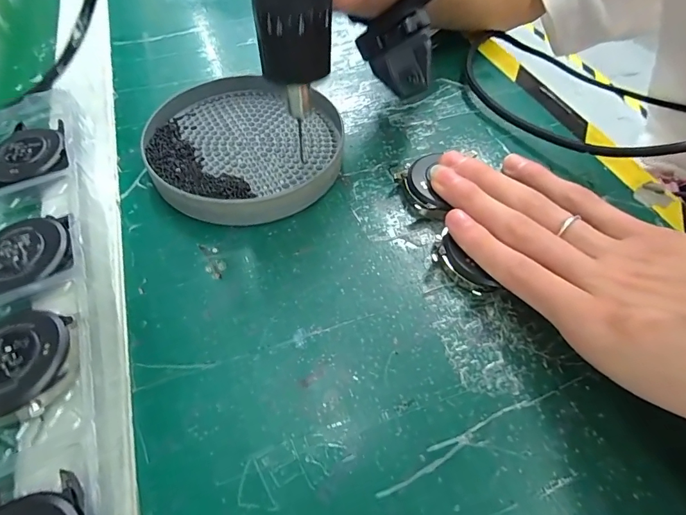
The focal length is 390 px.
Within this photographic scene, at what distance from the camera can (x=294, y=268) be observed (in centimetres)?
19.6

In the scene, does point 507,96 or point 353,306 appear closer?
point 353,306

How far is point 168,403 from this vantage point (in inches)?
6.10

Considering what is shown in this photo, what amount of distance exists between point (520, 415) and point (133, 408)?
6.04 inches

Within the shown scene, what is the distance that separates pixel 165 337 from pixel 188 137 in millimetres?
128

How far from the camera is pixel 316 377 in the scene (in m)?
0.16

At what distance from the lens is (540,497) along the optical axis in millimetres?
143

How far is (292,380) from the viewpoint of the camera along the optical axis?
0.16 m

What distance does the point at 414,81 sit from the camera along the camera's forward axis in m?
0.22

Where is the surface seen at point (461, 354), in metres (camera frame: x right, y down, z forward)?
(0.050, 0.042, 0.173)

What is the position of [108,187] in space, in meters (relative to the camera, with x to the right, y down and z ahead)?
(-0.135, -0.040, 0.219)

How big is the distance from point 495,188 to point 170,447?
7.31 inches

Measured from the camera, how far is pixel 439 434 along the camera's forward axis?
0.505 feet

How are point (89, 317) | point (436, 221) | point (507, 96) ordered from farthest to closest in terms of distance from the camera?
point (507, 96), point (436, 221), point (89, 317)

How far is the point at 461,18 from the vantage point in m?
0.29

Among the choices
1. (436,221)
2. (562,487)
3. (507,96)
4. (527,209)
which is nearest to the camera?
(562,487)

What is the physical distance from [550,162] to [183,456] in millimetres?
251

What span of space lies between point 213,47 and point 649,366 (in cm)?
34.1

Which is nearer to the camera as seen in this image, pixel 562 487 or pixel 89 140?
pixel 562 487

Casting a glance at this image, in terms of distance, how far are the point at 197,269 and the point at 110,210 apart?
0.213 ft

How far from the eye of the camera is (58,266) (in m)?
0.18

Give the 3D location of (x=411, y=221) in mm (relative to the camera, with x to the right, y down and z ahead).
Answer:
(37, -19, 216)

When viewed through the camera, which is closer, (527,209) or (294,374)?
(294,374)
